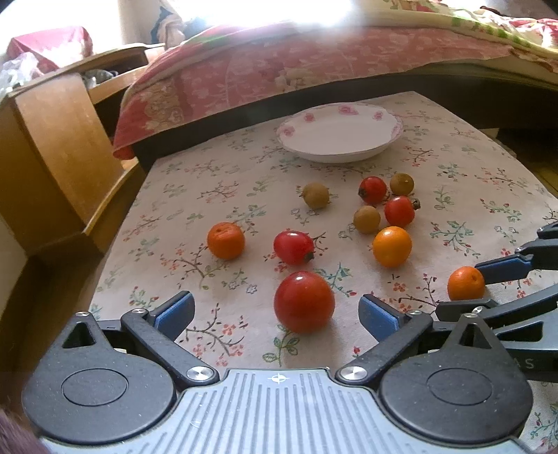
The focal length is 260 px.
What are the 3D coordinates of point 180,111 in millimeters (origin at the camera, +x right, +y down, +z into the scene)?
(-188, -240, 437)

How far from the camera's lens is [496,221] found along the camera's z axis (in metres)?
0.198

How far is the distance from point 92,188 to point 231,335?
81.3 cm

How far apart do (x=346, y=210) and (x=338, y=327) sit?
0.128 metres

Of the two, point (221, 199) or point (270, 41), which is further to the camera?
point (270, 41)

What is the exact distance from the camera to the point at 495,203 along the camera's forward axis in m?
0.213

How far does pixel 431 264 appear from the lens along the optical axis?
193 mm

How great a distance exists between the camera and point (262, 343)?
0.591 ft

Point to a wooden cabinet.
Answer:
(52, 140)

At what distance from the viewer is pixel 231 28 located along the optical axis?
14.69 inches

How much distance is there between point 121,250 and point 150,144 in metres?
0.271

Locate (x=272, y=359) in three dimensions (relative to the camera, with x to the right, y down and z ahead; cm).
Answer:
(-0.4, 8.7, 17.0)

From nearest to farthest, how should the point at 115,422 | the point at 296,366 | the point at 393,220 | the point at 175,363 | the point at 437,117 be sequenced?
the point at 115,422 → the point at 175,363 → the point at 296,366 → the point at 393,220 → the point at 437,117

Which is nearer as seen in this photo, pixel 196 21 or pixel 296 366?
pixel 296 366

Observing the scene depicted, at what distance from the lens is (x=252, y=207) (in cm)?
29.8

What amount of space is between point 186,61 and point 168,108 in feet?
0.324

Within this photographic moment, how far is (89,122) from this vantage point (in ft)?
2.235

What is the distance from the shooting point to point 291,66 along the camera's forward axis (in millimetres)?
410
